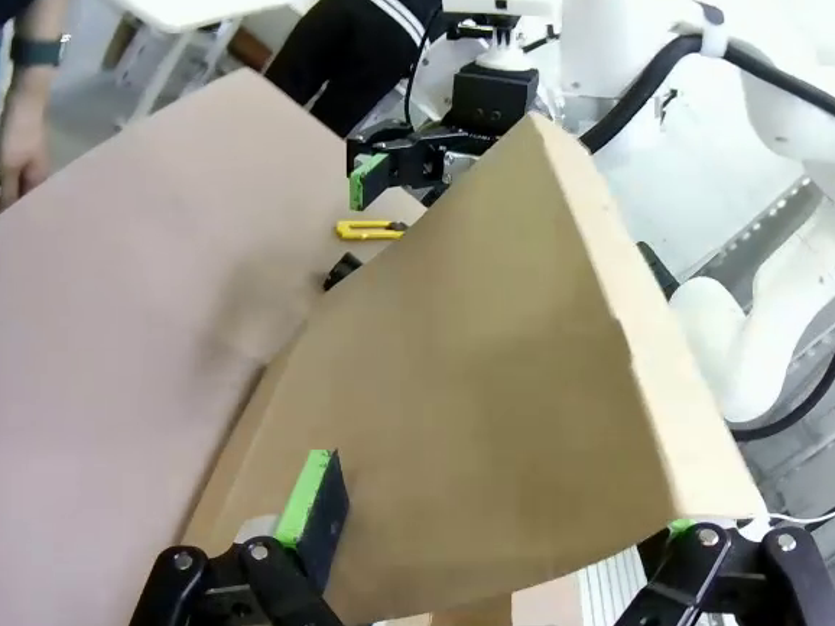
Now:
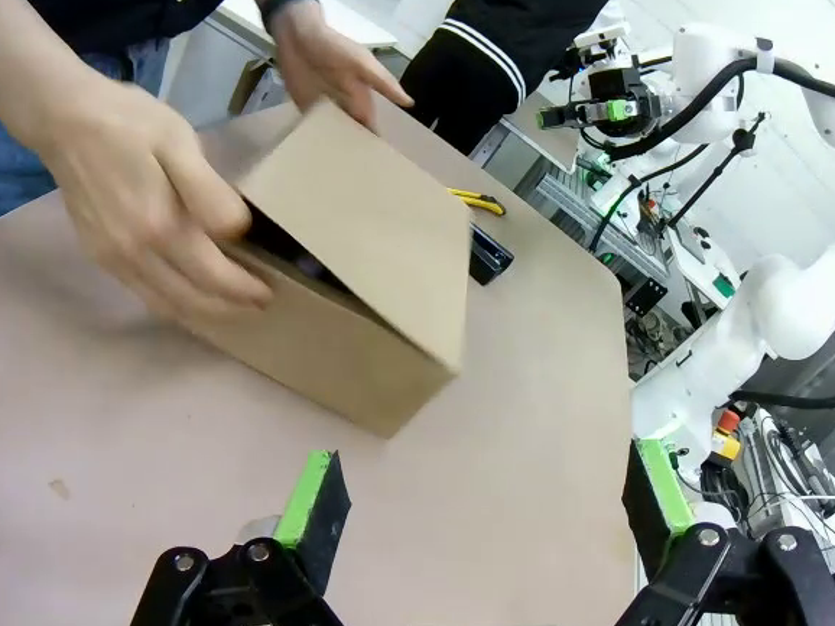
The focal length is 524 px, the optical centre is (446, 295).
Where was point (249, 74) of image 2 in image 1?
[123, 29]
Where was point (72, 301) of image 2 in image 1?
out of view
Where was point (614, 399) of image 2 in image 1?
hidden
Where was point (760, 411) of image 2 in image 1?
hidden
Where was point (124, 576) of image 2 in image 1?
out of view
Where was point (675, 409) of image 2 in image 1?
hidden
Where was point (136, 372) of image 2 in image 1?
out of view
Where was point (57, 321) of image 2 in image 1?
out of view
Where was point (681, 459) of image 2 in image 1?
hidden
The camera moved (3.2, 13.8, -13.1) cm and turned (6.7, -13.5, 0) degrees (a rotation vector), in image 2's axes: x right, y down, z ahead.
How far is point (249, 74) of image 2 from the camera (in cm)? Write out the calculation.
In image 1: (123, 29)
Lens distortion: too large to triangulate
Depth ≈ 190.2 cm
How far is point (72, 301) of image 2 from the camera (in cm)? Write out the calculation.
In image 1: out of view, so can't triangulate
Depth ≈ 28.9 cm
